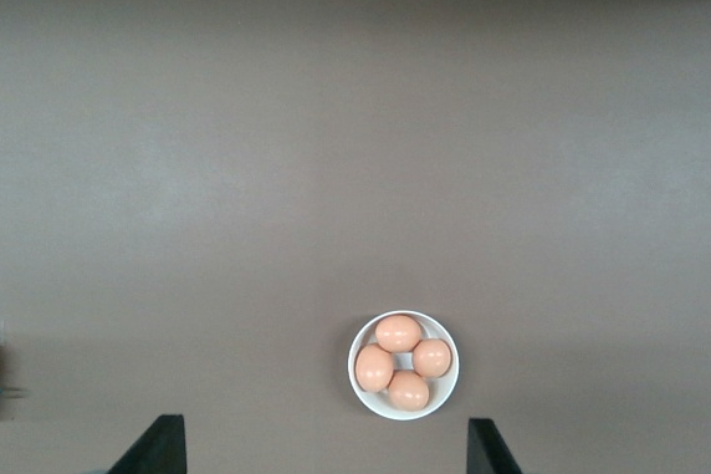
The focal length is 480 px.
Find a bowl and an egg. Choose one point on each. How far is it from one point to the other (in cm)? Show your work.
Bowl: pixel (440, 387), depth ≈ 53.0 cm
Egg: pixel (431, 353), depth ≈ 52.1 cm
Gap in the image plane ≈ 4.1 cm
Depth gap = 53.0 - 52.1 = 0.9 cm
Total distance = sqrt(gap in the image plane^2 + depth gap^2) = sqrt(4.1^2 + 0.9^2) = 4.2 cm
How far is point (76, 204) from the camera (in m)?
0.57
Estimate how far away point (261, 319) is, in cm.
57.1
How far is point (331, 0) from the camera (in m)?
0.56
